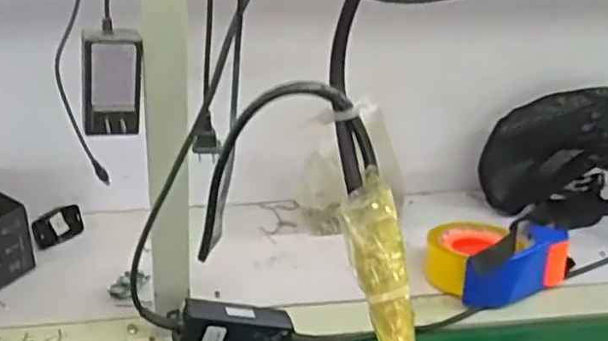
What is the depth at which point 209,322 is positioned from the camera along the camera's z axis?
0.630 metres

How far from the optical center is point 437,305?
767 mm

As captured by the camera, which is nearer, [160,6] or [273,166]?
[160,6]

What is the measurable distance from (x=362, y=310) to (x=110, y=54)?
42.6cm

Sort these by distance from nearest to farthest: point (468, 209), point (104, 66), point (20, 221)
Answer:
point (104, 66)
point (20, 221)
point (468, 209)

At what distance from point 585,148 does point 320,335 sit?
52.2cm

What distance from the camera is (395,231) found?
22.5cm

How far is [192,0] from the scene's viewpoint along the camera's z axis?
52.9cm

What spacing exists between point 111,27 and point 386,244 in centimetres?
37.7

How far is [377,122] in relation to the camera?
2.867ft

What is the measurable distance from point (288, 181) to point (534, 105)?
350 millimetres

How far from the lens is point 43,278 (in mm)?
744

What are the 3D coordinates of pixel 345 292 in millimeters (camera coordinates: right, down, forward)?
(48, 148, 802)

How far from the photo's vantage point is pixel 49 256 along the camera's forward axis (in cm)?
79.2

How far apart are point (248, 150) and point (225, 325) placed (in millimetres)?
360

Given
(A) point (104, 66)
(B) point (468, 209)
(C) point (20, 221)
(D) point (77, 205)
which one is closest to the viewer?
(A) point (104, 66)

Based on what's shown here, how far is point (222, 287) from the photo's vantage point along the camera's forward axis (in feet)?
2.520

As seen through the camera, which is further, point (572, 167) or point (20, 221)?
point (572, 167)

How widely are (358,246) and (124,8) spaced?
0.374 meters

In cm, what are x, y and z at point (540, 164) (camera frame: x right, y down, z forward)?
(33.3, -0.7, 101.7)

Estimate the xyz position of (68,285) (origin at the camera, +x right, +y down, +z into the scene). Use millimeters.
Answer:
(-275, 134, 734)

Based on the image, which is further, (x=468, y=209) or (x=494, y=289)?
(x=468, y=209)

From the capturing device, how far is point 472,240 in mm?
826
